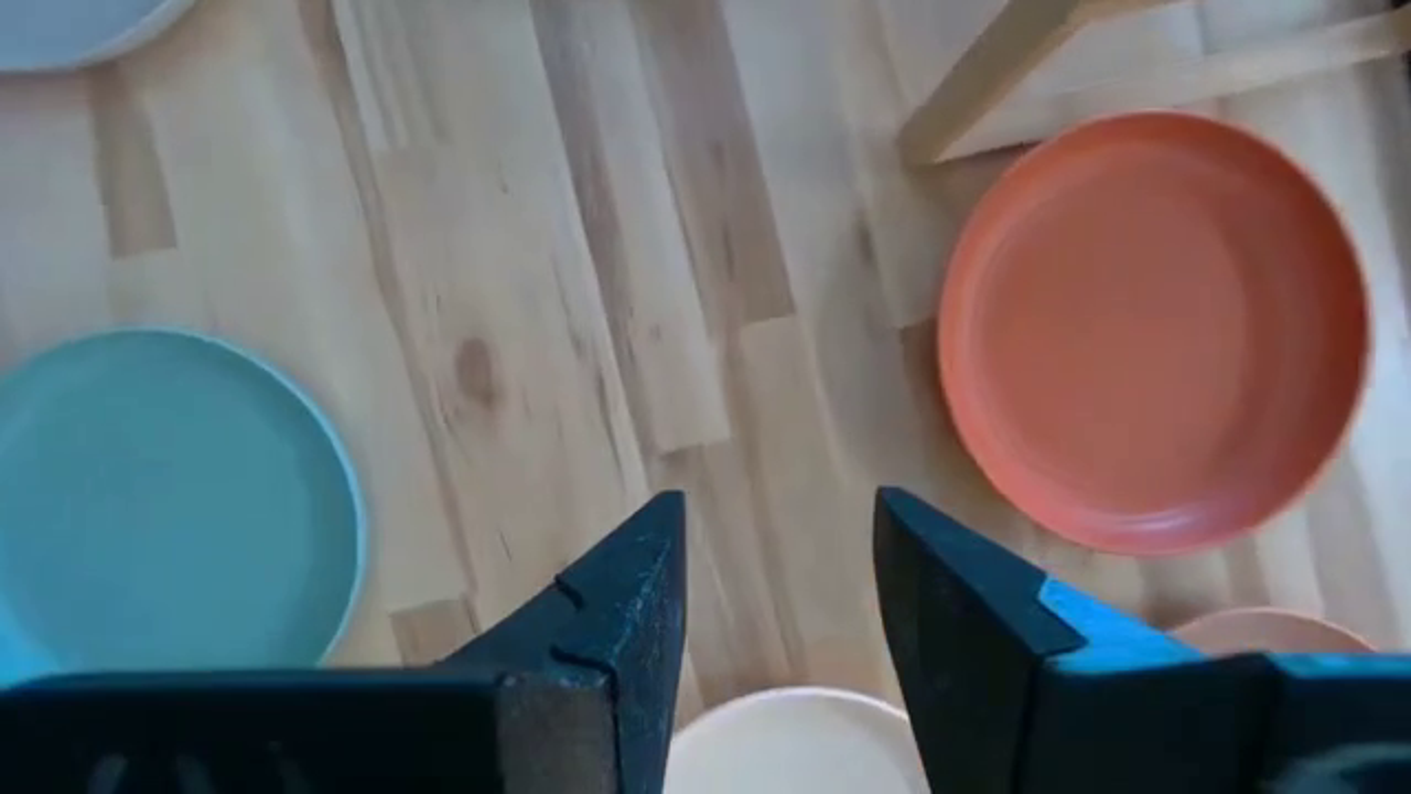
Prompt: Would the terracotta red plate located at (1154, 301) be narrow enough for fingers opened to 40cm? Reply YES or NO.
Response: YES

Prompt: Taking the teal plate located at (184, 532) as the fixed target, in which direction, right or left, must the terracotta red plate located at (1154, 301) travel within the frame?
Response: left

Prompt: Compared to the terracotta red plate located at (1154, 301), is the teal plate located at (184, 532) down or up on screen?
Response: down

